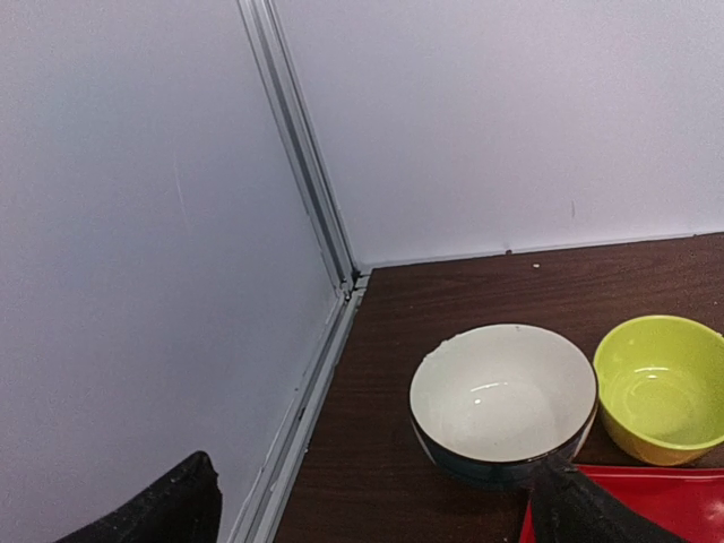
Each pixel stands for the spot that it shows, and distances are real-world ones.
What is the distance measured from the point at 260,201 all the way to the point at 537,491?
1.149 feet

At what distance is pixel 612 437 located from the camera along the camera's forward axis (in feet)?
0.644

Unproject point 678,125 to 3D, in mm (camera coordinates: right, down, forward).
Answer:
(371, -191, 331)

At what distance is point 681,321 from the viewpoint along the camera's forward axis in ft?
0.698

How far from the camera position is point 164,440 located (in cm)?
21.3

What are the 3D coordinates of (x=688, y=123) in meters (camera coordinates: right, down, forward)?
(0.386, -0.194, 0.326)

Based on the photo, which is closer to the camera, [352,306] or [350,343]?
[350,343]

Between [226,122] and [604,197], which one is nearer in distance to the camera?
[226,122]

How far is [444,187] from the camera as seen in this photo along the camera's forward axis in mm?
451

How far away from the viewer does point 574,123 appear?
0.371 m

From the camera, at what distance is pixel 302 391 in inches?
14.62

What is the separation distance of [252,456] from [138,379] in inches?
5.36

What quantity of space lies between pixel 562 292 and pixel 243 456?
340 millimetres

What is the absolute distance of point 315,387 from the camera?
368 mm

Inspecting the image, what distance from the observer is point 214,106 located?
29.8cm

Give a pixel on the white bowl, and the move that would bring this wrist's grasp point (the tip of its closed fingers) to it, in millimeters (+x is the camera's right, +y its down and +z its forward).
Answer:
(503, 401), offset (91, 29, 154)

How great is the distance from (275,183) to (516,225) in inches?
11.67

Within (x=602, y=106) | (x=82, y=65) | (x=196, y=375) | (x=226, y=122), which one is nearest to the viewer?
(x=82, y=65)

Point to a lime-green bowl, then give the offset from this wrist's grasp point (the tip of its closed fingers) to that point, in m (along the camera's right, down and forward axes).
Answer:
[662,388], offset (0.214, 0.025, 0.125)
